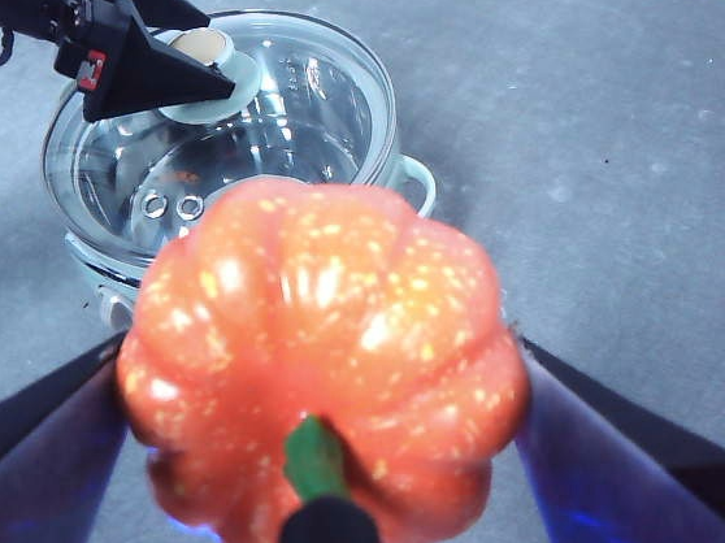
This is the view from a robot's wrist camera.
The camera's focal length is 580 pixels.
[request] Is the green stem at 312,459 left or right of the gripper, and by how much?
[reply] 0.1 cm left
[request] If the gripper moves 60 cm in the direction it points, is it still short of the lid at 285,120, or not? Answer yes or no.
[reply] no
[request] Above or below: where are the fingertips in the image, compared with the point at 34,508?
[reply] above
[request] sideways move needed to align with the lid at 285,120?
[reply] 2.8 cm left
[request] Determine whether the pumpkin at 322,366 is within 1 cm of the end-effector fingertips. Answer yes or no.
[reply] no
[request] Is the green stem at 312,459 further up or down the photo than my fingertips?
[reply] down
